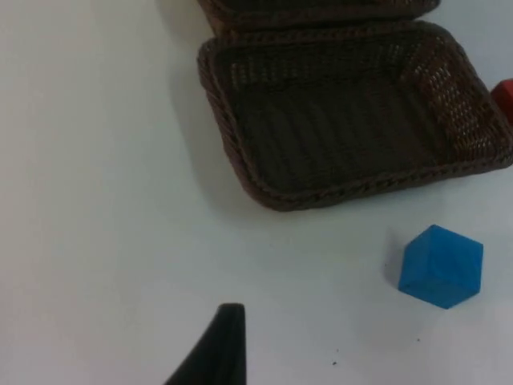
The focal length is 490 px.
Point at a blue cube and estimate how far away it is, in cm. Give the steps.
Position in the image: (440, 266)
Edge pixels: (404, 253), (480, 283)
Size in the image = √((480 - 404)² + (283 - 253)²) = 82 px
Actual size ≈ 7.1 cm
Distance = focal length × actual size / size in the image = 490 × 7.1 / 82 = 42.4 cm
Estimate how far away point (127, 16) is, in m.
0.542
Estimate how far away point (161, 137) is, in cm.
47.3
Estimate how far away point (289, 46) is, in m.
0.495
